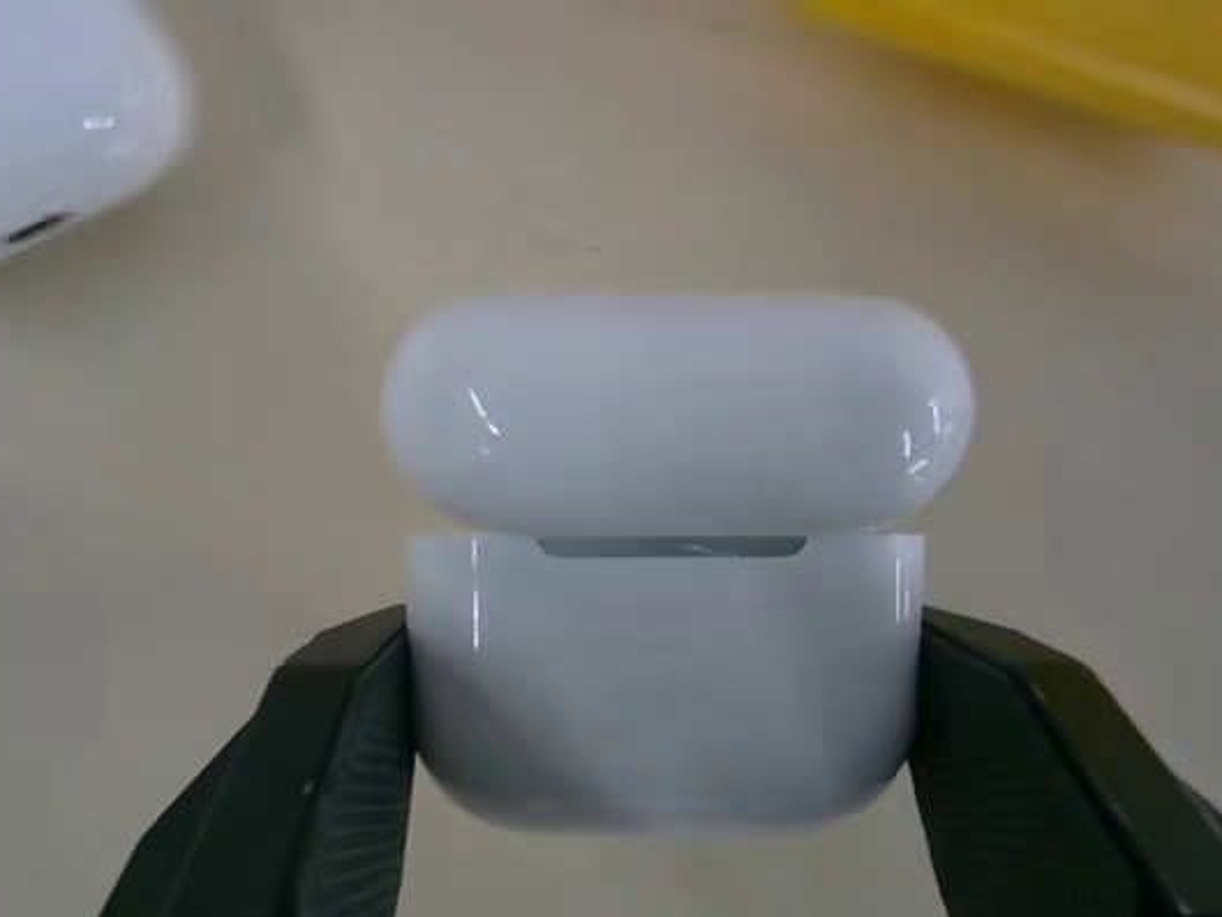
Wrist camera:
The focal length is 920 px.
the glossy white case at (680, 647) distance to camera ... 83 millimetres.
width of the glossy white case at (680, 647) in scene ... 47 millimetres.
